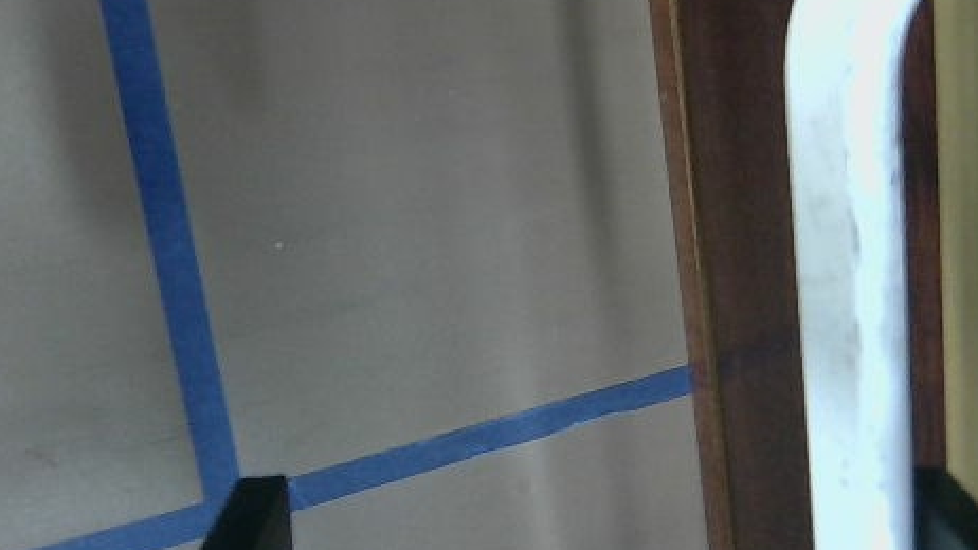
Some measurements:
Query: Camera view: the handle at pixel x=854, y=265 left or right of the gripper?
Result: Right.
